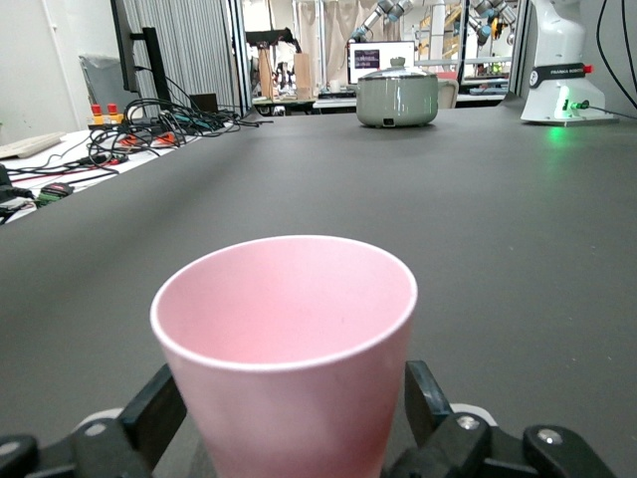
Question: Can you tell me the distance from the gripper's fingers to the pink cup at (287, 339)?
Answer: 2.5 centimeters

